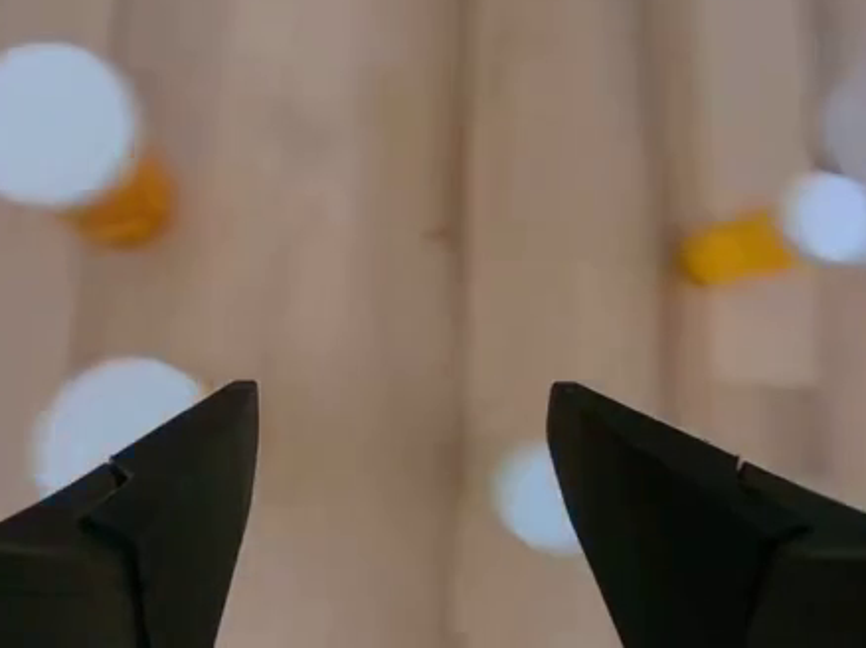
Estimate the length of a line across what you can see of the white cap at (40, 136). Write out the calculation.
True size: about 4.3 cm
Edge pixels: (9, 200), (84, 50)
Apparent size = sqrt((84 - 9)^2 + (200 - 50)^2) = 168 px
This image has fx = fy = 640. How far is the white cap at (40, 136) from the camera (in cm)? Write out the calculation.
Depth = focal length * true size / apparent size = 640 * 4.3 / 168 = 16.4 cm
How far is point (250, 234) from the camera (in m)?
0.226
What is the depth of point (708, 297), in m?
0.234
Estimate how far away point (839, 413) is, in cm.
23.0
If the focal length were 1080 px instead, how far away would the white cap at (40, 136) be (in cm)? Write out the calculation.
Depth = focal length * true size / apparent size = 1080 * 4.3 / 168 = 27.6 cm
